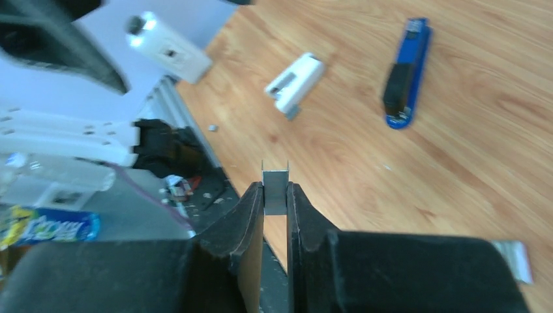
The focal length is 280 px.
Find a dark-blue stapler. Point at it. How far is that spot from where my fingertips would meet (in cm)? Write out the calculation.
Where the fingertips would meet: at (272, 187), depth ~ 14.9 cm
Dark-blue stapler: at (405, 75), depth ~ 34.2 cm
Forward = object depth - fingertip depth = 34.2 - 14.9 = 19.3 cm
Right of the fingertips ~ 16.3 cm
Down from the fingertips ~ -11.5 cm
Total distance = sqrt(forward**2 + right**2 + down**2) = sqrt(19.3**2 + 16.3**2 + (-11.5)**2) = 27.8 cm
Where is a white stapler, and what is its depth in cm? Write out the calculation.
Location: (295, 84)
Edge pixels: (275, 106), (320, 61)
Size in pixels = sqrt((320 - 275)**2 + (106 - 61)**2) = 64 px
Physical size ~ 10.4 cm
Depth = focal length * physical size / size in pixels = 280 * 10.4 / 64 = 45.5 cm
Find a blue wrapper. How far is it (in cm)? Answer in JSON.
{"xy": [45, 225], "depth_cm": 61.9}
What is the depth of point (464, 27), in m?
0.372
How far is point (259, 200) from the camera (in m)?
0.117
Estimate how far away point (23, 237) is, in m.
0.594
